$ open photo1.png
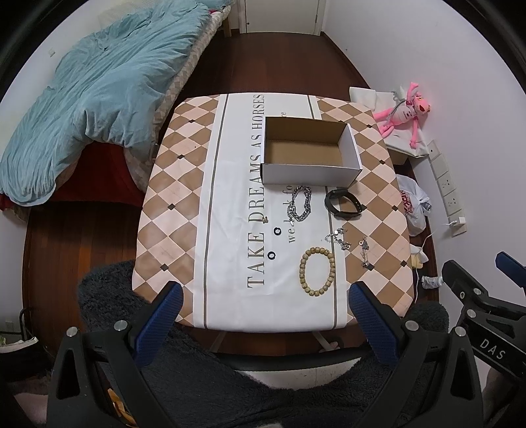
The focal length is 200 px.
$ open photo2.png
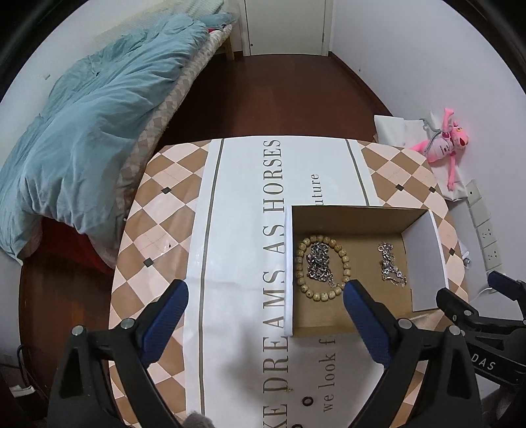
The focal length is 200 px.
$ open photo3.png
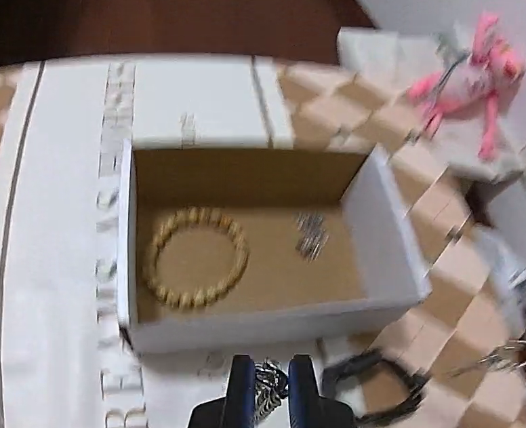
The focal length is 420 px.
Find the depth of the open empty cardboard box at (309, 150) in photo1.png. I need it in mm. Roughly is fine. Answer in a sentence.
From the lens, the open empty cardboard box at (309, 150) in photo1.png is about 411 mm away.
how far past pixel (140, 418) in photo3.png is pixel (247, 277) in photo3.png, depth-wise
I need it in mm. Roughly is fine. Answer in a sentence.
The camera's distance to pixel (247, 277) in photo3.png is greater than its distance to pixel (140, 418) in photo3.png by 68 mm.
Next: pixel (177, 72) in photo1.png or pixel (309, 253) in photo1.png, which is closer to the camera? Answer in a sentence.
Out of pixel (177, 72) in photo1.png and pixel (309, 253) in photo1.png, closest to the camera is pixel (309, 253) in photo1.png.
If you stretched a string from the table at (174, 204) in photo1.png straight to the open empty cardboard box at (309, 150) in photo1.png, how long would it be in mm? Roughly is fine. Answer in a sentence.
The straight-line distance between the table at (174, 204) in photo1.png and the open empty cardboard box at (309, 150) in photo1.png is 303 mm.
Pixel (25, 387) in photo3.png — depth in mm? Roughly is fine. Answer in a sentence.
Relative to the camera, pixel (25, 387) in photo3.png sits at a depth of 220 mm.
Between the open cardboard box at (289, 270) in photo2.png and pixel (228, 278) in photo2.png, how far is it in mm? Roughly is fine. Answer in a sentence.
The real-world distance between pixel (228, 278) in photo2.png and the open cardboard box at (289, 270) in photo2.png is approximately 96 mm.
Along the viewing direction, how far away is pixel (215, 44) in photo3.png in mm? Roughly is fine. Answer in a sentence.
The depth of pixel (215, 44) in photo3.png is 1171 mm.
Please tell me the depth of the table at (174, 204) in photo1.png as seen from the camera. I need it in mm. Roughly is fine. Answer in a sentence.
The z-distance from the camera to the table at (174, 204) in photo1.png is 372 mm.
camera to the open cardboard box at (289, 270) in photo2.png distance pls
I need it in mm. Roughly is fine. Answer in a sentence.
Measured from the camera, the open cardboard box at (289, 270) in photo2.png is 165 mm away.
